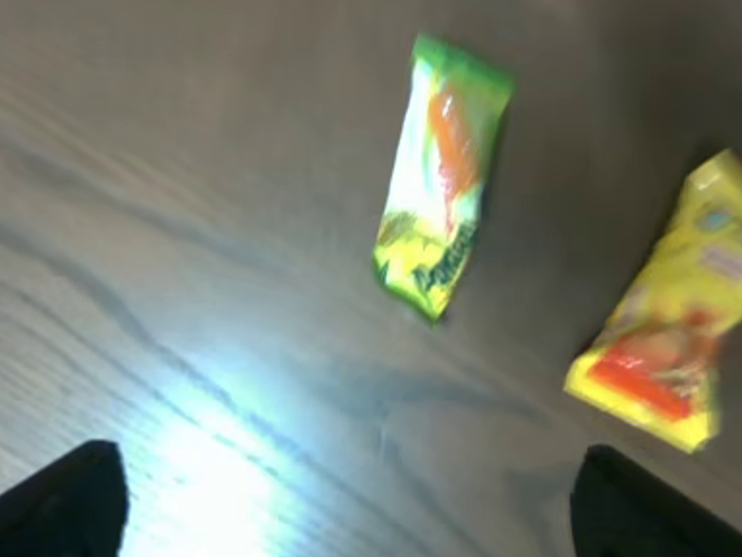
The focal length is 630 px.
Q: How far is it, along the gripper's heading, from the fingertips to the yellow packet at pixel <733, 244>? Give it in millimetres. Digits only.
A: 175
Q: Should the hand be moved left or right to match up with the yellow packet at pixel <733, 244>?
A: right
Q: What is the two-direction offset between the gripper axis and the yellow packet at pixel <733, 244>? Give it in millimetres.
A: right by 170; down by 44
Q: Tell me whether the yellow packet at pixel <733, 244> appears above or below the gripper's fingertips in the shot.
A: above
